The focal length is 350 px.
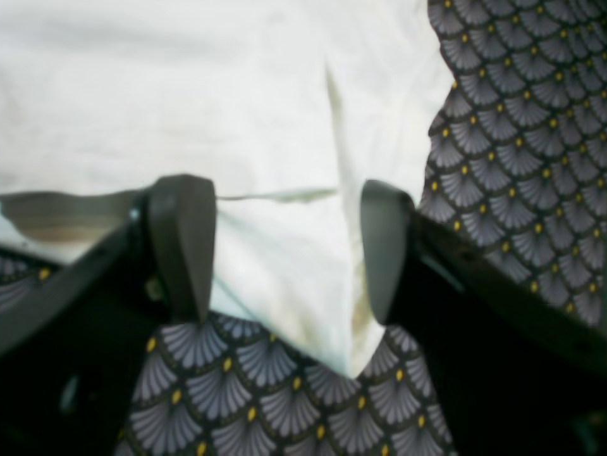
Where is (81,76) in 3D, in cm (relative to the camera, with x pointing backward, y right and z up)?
(-17.4, -11.6, 7.8)

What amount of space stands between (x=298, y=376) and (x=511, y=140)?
8.58 inches

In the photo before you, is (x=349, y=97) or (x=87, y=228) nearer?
(x=87, y=228)

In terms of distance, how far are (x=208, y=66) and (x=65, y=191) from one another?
0.102 m

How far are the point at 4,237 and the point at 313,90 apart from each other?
0.578ft

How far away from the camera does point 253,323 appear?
7.17 inches

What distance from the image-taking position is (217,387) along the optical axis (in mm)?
171

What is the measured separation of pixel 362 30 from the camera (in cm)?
22.8

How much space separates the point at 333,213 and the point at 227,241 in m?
0.057

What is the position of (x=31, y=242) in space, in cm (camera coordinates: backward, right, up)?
(-15.5, -12.7, -0.7)

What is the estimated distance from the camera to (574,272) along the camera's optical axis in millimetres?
250

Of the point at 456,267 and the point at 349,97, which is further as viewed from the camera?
the point at 349,97

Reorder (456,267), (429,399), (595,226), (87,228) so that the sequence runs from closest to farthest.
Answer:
(456,267), (87,228), (429,399), (595,226)

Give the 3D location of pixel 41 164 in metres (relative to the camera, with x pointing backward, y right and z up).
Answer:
(-0.155, -0.122, 0.029)

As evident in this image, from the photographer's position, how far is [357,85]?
0.218 m

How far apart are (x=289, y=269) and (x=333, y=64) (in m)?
0.132

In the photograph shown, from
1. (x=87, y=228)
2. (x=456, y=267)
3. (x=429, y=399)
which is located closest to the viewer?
(x=456, y=267)

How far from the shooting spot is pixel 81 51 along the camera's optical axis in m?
0.176

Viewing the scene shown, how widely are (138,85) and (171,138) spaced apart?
3.5 cm

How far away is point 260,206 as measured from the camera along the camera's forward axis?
0.175 meters

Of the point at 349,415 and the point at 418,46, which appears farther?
the point at 418,46

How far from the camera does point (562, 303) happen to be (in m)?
0.242

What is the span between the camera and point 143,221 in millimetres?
79
